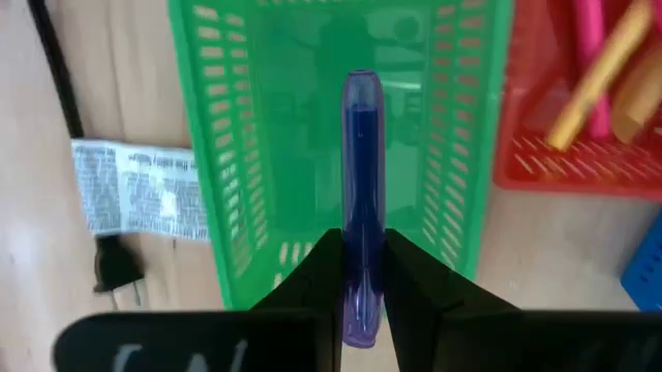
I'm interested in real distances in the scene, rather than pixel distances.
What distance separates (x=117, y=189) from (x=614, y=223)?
295 mm

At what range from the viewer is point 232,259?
0.154 meters

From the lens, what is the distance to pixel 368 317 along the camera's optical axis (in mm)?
95

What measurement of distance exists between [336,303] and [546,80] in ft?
0.550

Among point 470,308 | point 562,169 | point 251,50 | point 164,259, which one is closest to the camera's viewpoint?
point 470,308

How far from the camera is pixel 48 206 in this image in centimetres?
20.2

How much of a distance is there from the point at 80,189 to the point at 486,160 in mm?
217

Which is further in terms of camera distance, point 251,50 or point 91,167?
point 91,167

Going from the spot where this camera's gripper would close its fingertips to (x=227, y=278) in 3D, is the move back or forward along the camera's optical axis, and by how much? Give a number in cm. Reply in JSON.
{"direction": "forward", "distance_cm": 4.0}

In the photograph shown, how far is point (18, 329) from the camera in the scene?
23.7 centimetres

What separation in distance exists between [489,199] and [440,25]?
101mm

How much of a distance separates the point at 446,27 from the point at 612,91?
3.62 inches

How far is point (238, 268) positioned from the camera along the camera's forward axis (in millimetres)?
159

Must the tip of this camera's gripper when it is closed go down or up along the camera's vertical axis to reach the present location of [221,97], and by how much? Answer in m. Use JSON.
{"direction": "up", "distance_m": 0.058}

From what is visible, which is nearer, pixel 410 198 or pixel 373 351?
pixel 410 198

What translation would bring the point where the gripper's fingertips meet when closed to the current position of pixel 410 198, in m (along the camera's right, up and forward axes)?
(0.034, 0.013, 0.083)

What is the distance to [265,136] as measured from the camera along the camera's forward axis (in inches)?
7.15

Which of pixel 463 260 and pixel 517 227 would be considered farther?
pixel 517 227

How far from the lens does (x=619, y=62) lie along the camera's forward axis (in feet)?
0.477

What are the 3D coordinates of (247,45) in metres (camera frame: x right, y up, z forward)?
(-0.042, 0.070, 0.163)

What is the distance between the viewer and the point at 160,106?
0.590 ft

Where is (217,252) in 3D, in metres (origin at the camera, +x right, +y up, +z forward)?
(-0.051, -0.028, 0.146)

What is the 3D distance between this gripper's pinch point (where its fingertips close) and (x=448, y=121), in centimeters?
8.0

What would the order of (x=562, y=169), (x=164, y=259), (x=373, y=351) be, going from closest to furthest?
1. (x=562, y=169)
2. (x=164, y=259)
3. (x=373, y=351)

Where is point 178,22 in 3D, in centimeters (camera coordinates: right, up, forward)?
(-5.3, 5.7, 11.4)

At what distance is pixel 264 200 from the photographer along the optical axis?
7.49 inches

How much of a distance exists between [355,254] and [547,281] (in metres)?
0.184
